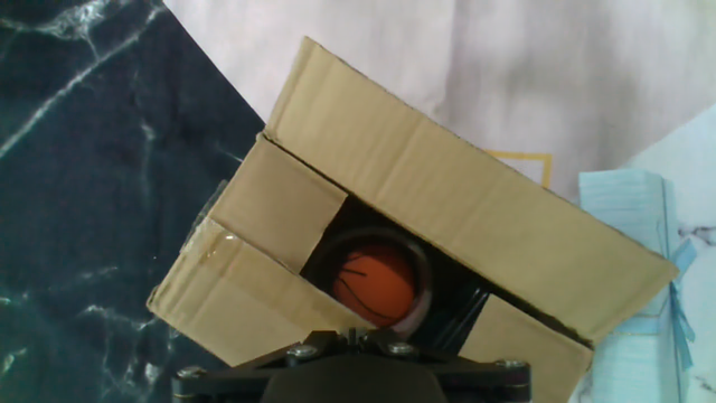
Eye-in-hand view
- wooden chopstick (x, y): Wooden chopstick not found
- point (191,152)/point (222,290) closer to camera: Point (222,290)
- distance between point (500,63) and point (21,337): 440 mm
